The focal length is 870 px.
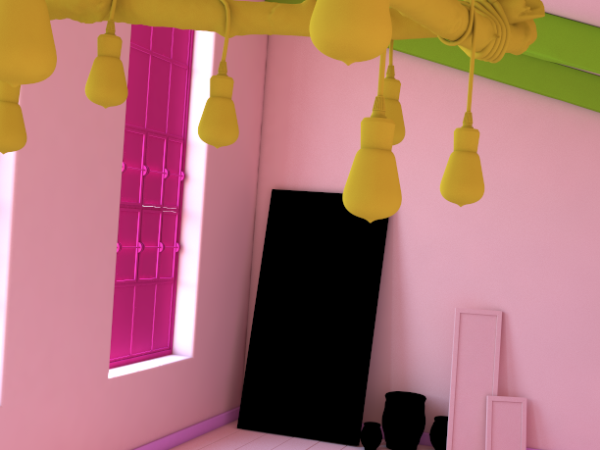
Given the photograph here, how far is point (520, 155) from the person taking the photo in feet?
24.4

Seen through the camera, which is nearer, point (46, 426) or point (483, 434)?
point (46, 426)

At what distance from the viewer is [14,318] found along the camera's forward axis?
5269 mm

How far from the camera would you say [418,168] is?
306 inches

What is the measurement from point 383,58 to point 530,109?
6.25m

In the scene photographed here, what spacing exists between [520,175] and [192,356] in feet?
10.5

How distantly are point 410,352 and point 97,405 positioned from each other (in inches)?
114

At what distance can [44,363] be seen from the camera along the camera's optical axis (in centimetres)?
556

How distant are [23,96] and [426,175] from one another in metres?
3.72

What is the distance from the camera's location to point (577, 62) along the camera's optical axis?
549 centimetres

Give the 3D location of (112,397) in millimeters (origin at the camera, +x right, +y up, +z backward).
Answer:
(-1336, -1235, -6285)

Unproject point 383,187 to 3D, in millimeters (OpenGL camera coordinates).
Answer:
(140, 62, -1445)

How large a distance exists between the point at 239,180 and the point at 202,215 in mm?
726

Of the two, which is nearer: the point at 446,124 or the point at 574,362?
the point at 574,362

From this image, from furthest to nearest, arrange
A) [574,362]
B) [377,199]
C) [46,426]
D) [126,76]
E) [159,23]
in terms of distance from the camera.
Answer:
1. [574,362]
2. [126,76]
3. [46,426]
4. [159,23]
5. [377,199]

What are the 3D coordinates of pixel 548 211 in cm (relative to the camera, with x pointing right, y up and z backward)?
(213, 12, -733)

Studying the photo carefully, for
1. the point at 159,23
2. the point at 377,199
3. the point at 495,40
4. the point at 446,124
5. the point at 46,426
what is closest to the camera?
the point at 377,199

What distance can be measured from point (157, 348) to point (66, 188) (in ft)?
6.73

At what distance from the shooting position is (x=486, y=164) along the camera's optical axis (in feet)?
24.7

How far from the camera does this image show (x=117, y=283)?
663 centimetres

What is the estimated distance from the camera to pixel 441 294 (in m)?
7.66

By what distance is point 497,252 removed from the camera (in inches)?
295
